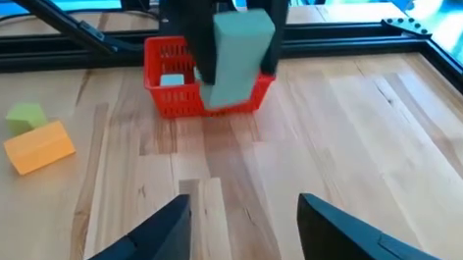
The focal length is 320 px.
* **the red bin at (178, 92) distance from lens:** 0.371 metres
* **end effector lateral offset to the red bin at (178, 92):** left 0.058 metres
